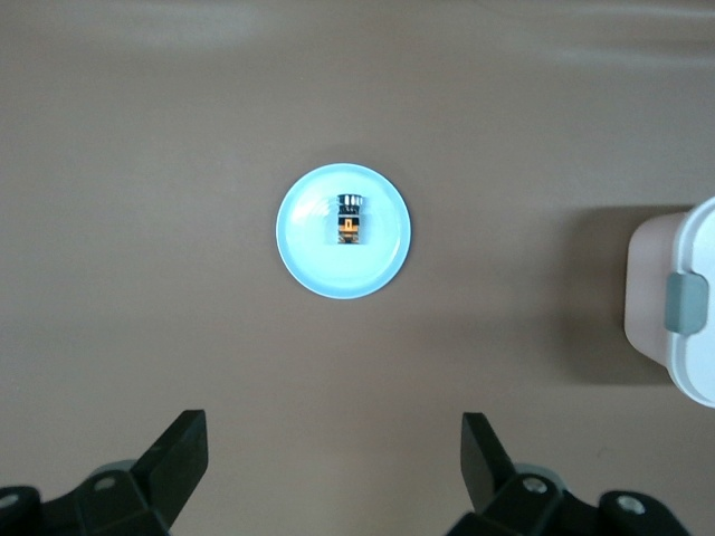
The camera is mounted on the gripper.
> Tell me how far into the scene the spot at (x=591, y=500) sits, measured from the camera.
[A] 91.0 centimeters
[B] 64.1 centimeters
B
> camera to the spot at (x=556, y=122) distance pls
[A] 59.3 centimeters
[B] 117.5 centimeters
A
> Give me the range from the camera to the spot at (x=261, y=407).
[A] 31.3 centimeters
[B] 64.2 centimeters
B
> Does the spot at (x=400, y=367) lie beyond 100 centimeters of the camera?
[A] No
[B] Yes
A
